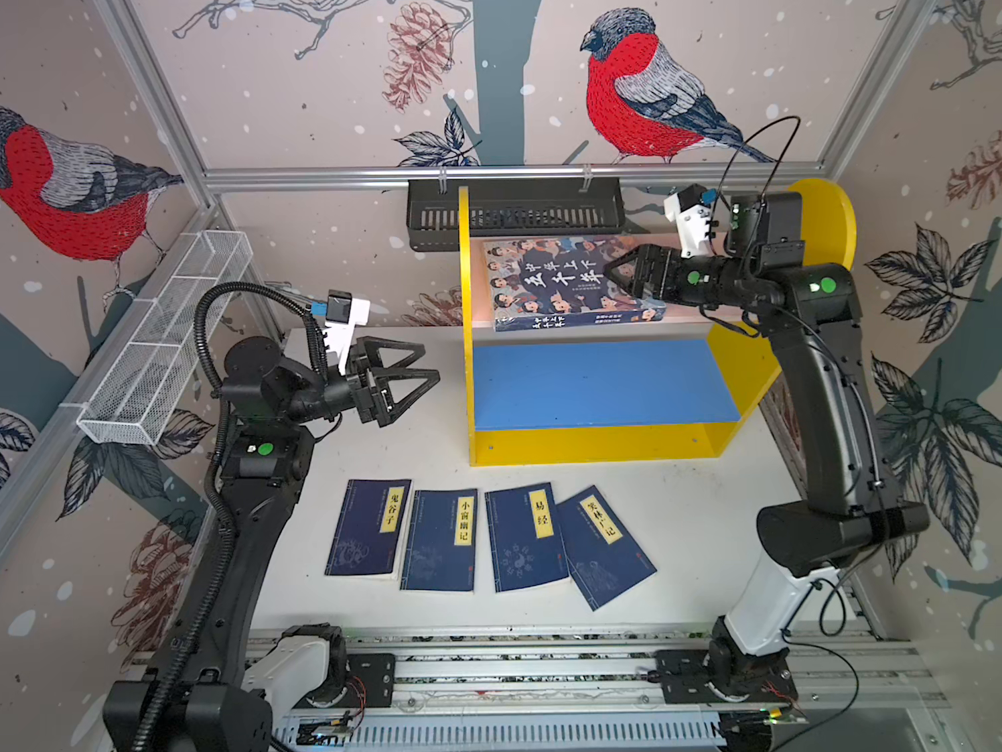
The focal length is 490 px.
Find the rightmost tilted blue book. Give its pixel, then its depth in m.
(600, 552), 0.858 m
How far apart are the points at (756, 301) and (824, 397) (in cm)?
10.9
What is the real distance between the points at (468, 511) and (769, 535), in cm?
51.4
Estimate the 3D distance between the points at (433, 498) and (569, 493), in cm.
26.3
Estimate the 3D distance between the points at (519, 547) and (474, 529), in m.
0.086
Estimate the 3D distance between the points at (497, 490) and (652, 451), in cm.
33.1
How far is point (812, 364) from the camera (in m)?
0.460
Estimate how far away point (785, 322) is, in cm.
46.9
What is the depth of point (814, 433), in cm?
47.1
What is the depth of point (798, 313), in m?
0.459
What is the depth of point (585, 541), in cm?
87.4
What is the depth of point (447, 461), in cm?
99.3
